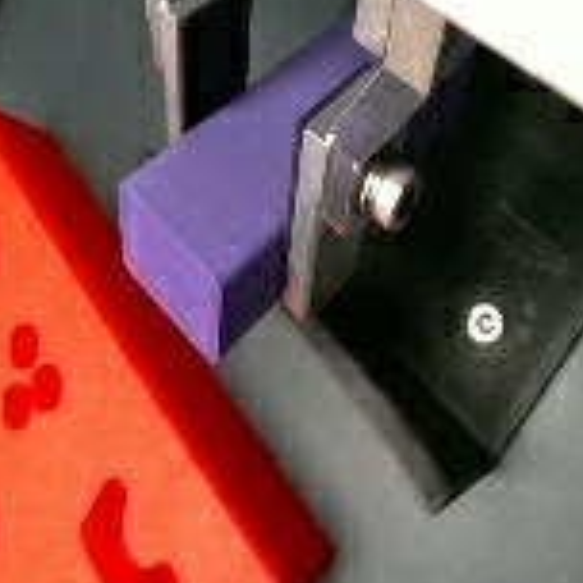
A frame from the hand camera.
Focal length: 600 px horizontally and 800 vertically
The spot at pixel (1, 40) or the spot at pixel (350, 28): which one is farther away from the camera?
the spot at pixel (1, 40)
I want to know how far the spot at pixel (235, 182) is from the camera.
about 14.9 cm
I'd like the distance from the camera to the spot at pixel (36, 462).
about 24.0 cm
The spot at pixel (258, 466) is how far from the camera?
about 23.3 cm
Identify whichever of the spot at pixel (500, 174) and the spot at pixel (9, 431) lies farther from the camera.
the spot at pixel (9, 431)
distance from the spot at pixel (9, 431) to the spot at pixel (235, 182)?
about 16.2 cm
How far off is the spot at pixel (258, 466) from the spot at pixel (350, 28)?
about 12.3 cm
